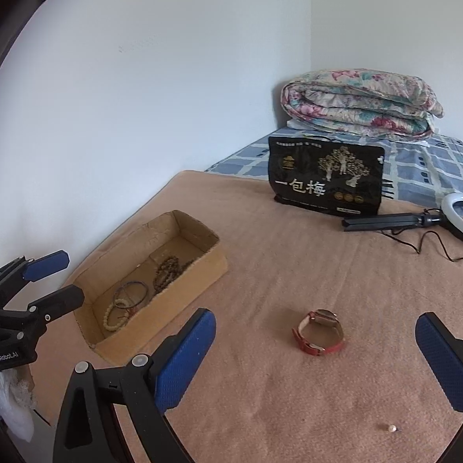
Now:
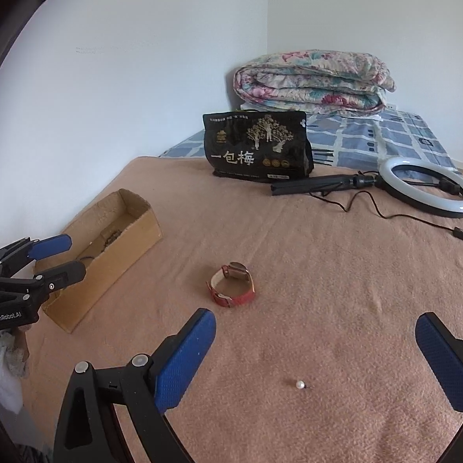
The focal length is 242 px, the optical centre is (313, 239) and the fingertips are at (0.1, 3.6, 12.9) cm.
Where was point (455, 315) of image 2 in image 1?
out of view
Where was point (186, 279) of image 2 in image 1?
[264, 322]
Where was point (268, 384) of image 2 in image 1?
[362, 430]
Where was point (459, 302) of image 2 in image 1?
out of view
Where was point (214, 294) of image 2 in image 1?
[305, 344]
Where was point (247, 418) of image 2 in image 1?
[342, 462]
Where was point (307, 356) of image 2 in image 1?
[398, 402]
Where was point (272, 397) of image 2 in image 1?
[365, 441]
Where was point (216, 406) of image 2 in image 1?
[310, 454]
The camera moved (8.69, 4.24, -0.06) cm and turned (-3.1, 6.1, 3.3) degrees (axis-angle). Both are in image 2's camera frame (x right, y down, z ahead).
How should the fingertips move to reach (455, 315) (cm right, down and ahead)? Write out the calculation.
Same point in image 1: out of view, so can't triangulate
Depth by eye ≈ 26.8 cm
Right of the camera ≈ 18.7 cm
Down from the camera ≈ 10.0 cm
Offset = (right, down, depth) − fingertips = (18.7, 10.0, 26.8) − (0.1, 3.6, 12.9) = (18.6, 6.4, 13.9) cm
Between the fingers? no
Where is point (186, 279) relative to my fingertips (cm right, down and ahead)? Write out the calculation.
Same point in image 1: (264, 322)
Lens distortion: too large to triangulate
Depth by eye ≈ 30.0 cm
Right of the camera ≈ -17.7 cm
Down from the camera ≈ 5.5 cm
Offset = (right, down, depth) − fingertips = (-17.7, 5.5, 30.0) − (0.1, 3.6, 12.9) = (-17.8, 1.9, 17.1) cm
Between the fingers? no
